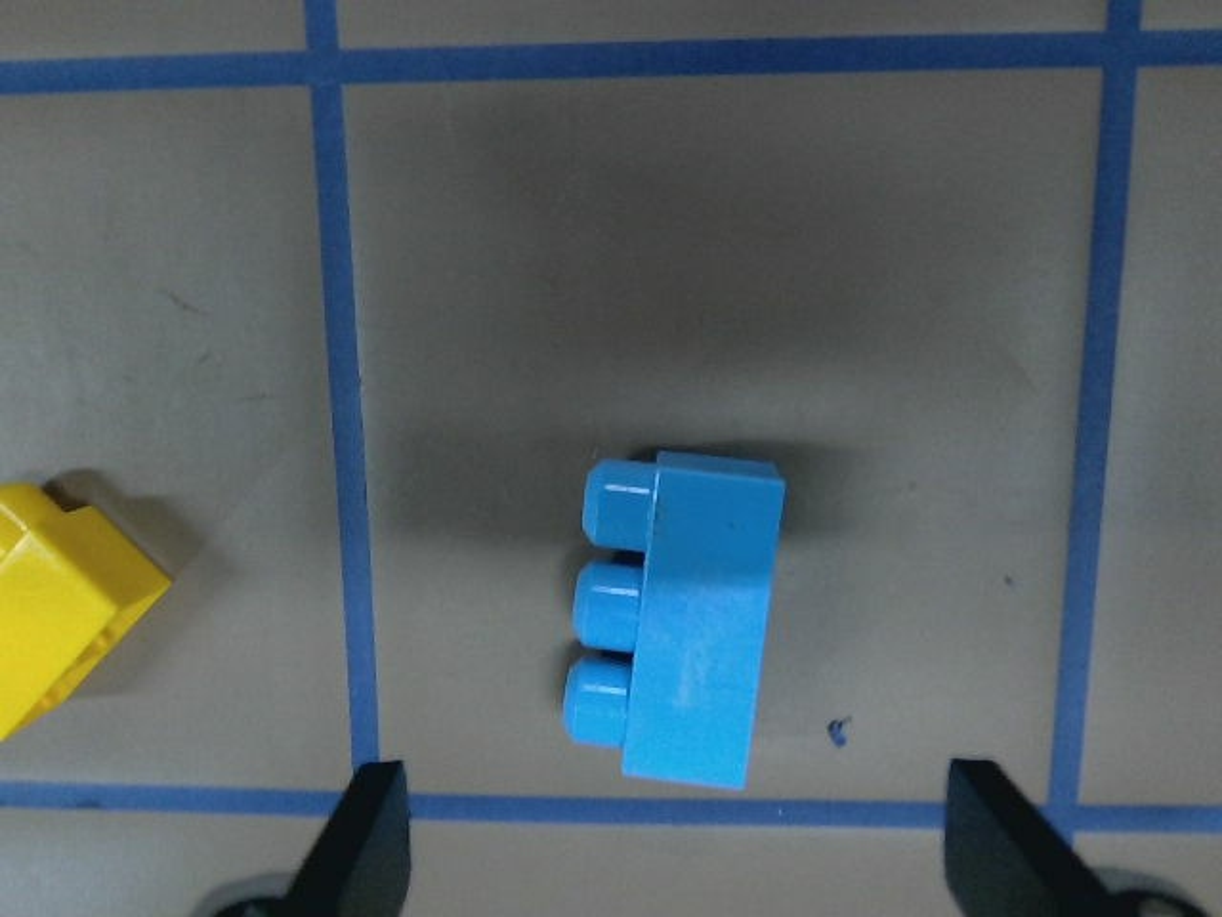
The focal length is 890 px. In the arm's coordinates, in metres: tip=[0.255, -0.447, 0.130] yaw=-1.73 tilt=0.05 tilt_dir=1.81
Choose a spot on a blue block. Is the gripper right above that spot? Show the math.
Blue block: pixel (673, 702)
Going straight down, the gripper lands at: (678, 614)
Error right in the picture ~ -0.002 m
Error up in the picture ~ -0.028 m
Picture right, in the arm's axes = (cos(yaw), sin(yaw)) = (cos(-1.73), sin(-1.73)) = (-0.159, -0.987)
Picture up, in the arm's axes = (-sin(yaw), cos(yaw)) = (0.987, -0.159)
Move = error right * picture right + error up * picture up = -0.002 * (-0.159, -0.987) + (-0.028) * (0.987, -0.159) = (-0.027, 0.006) m
Goal = tip + move = (0.255, -0.447) + (-0.027, 0.006) = (0.228, -0.441) m
Distance to move = sqrt((-0.027)**2 + 0.006**2) = 0.028 m
Lined up (within 0.02 m)? 0.028 >= 0.02, so no
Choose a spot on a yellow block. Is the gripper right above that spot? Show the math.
Yellow block: pixel (79, 583)
Going straight down, the gripper lands at: (678, 614)
Error right in the picture ~ -0.178 m
Error up in the picture ~ 0.011 m
Picture right, in the arm's axes = (cos(yaw), sin(yaw)) = (cos(-1.73), sin(-1.73)) = (-0.159, -0.987)
Picture up, in the arm's axes = (-sin(yaw), cos(yaw)) = (0.987, -0.159)
Move = error right * picture right + error up * picture up = -0.178 * (-0.159, -0.987) + 0.011 * (0.987, -0.159) = (0.039, 0.174) m
Goal = tip + move = (0.255, -0.447) + (0.039, 0.174) = (0.294, -0.273) m
Distance to move = sqrt(0.039**2 + 0.174**2) = 0.178 m
Lined up (within 0.02 m)? 0.178 >= 0.02, so no
